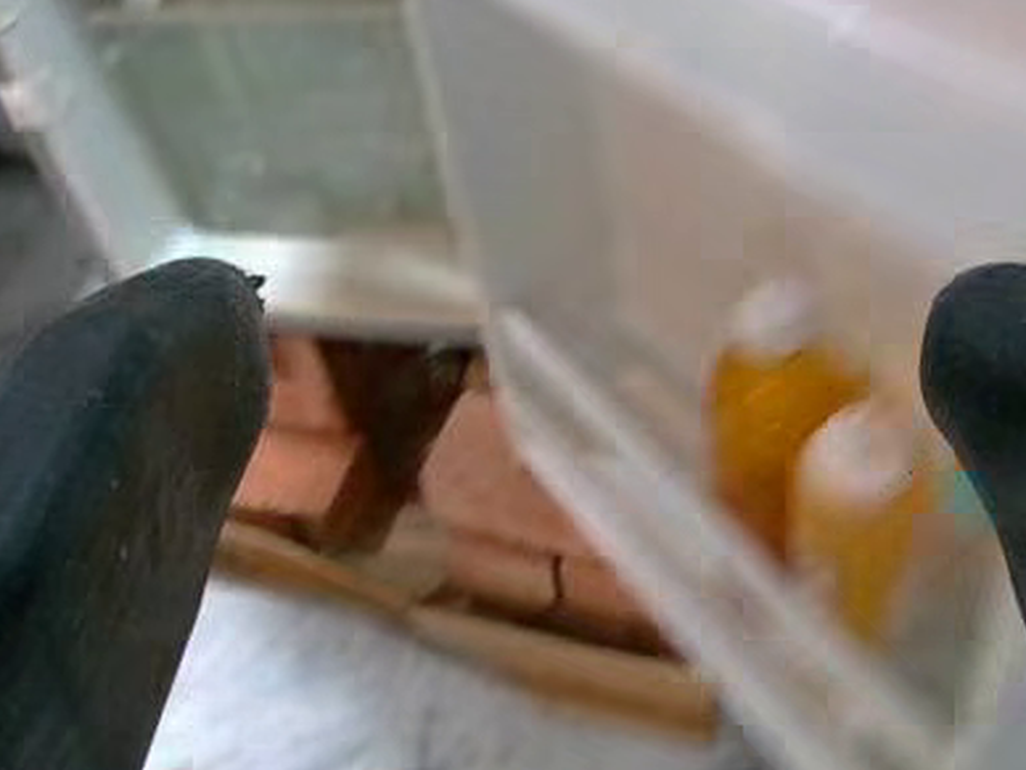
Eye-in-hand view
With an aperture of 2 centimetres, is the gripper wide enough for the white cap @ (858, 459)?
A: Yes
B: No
B
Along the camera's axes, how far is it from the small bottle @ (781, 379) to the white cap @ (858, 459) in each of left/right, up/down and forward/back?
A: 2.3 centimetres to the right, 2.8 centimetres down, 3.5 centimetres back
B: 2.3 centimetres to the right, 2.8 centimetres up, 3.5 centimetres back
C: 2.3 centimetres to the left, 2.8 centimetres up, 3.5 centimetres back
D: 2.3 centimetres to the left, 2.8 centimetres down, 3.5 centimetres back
A
